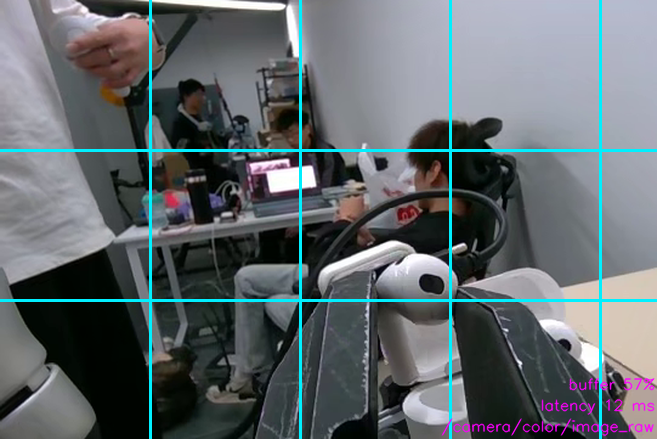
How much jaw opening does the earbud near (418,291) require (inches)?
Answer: approximately 0.6 in
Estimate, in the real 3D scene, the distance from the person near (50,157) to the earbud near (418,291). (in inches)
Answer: approximately 35.1 in
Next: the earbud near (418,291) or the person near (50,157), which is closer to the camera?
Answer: the earbud
